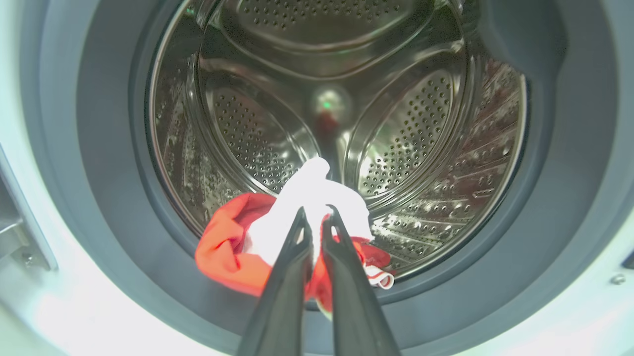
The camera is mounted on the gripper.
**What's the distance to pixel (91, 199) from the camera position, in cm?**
15.1 cm

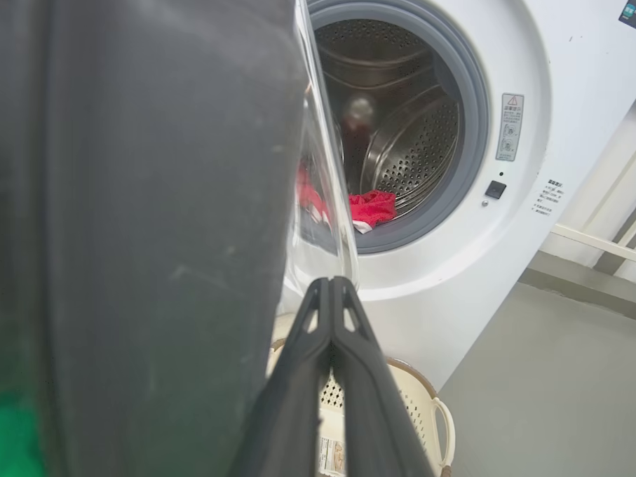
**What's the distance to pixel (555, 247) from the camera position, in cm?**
148.2 cm

